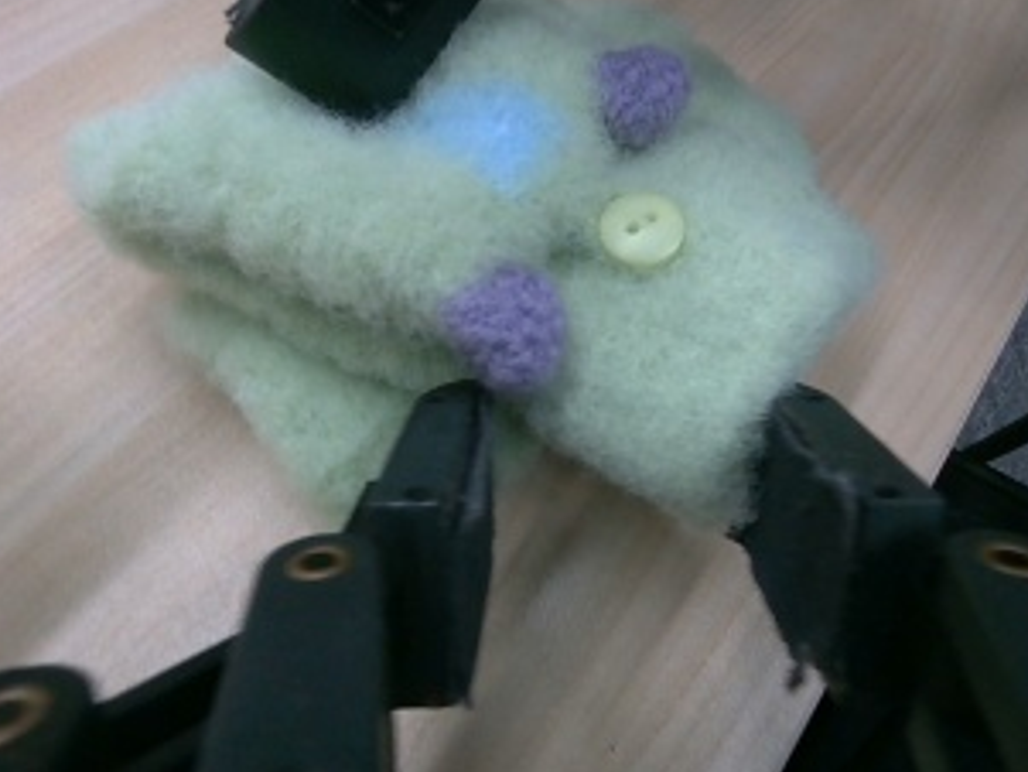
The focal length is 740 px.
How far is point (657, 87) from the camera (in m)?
0.107
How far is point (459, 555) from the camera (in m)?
0.070
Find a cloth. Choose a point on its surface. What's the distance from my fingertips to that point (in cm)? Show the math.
Where the fingertips would meet: at (623, 432), depth ≈ 11.4 cm
Cloth: at (640, 298), depth ≈ 10.4 cm
Ahead = object depth − fingertip depth = 10.4 − 11.4 = -1.0 cm
Right of the fingertips ≈ 0.2 cm
Down from the fingertips ≈ -1.9 cm
Straight-line distance = √(ahead² + right² + down²) = √((-1.0)² + 0.2² + (-1.9)²) = 2.2 cm
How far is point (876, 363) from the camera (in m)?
0.137
